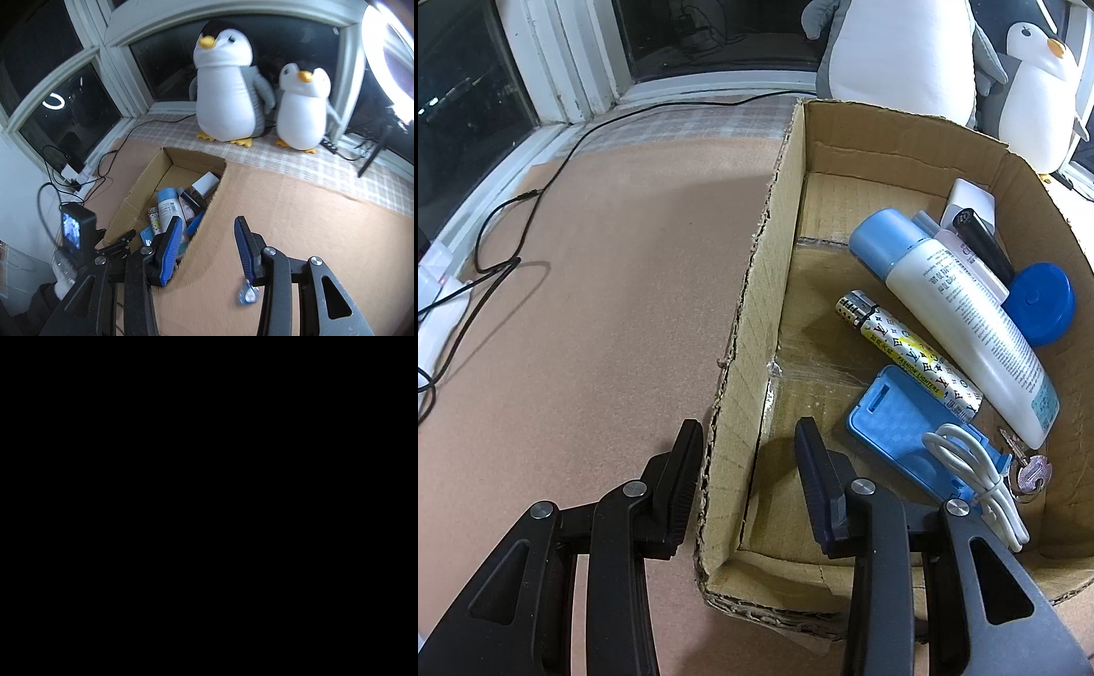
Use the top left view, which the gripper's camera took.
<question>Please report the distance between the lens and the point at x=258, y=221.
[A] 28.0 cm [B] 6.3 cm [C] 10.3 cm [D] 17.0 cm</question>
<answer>[A] 28.0 cm</answer>
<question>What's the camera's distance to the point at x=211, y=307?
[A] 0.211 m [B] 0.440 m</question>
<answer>[A] 0.211 m</answer>
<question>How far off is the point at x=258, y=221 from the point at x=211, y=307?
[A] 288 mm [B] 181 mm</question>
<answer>[B] 181 mm</answer>
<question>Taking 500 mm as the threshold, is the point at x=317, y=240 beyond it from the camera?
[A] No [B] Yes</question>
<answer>[A] No</answer>
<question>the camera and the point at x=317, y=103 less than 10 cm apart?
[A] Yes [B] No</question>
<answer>[B] No</answer>
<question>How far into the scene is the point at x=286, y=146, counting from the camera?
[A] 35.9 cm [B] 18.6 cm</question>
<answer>[A] 35.9 cm</answer>
